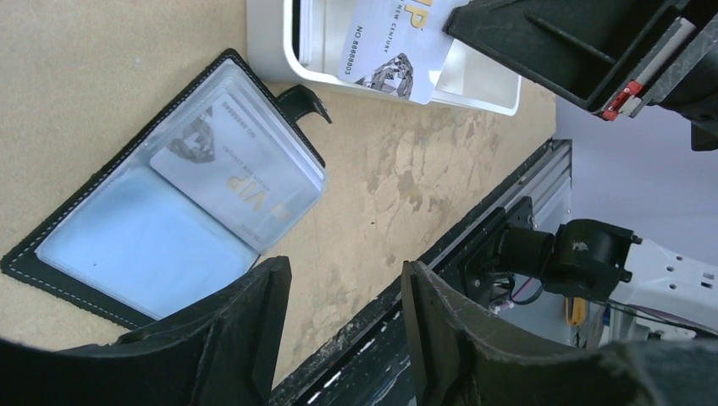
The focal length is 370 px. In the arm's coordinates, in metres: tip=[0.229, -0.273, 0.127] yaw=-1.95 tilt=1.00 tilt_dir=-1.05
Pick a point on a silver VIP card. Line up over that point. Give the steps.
Silver VIP card: at (241, 181)
Spot straight below the gripper: (236, 230)
Gap right in the image ≈ 0.000 m
Gap up in the image ≈ 0.030 m
Image right, in the arm's axes = (cos(yaw), sin(yaw)) = (cos(-1.95), sin(-1.95)) = (-0.370, -0.929)
Image up, in the arm's axes = (-sin(yaw), cos(yaw)) = (0.929, -0.370)
Move = gap right × image right + gap up × image up = 0.000 × (-0.370, -0.929) + 0.030 × (0.929, -0.370) = (0.028, -0.011) m
New position = tip + move = (0.229, -0.273) + (0.028, -0.011) = (0.257, -0.284) m
Distance to move = √(0.028² + (-0.011)²) = 0.030 m
Lined up before the move (within 0.02 m)? 0.030 ≥ 0.02, so no
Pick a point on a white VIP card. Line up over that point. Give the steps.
White VIP card: at (394, 42)
Spot straight below the gripper: (236, 230)
Gap right in the image ≈ 0.051 m
Gap up in the image ≈ 0.102 m
Image right, in the arm's axes = (cos(yaw), sin(yaw)) = (cos(-1.95), sin(-1.95)) = (-0.370, -0.929)
Image up, in the arm's axes = (-sin(yaw), cos(yaw)) = (0.929, -0.370)
Move = gap right × image right + gap up × image up = 0.051 × (-0.370, -0.929) + 0.102 × (0.929, -0.370) = (0.076, -0.085) m
New position = tip + move = (0.229, -0.273) + (0.076, -0.085) = (0.305, -0.358) m
Distance to move = √(0.076² + (-0.085)²) = 0.114 m
Lined up before the move (within 0.02 m)? 0.114 ≥ 0.02, so no
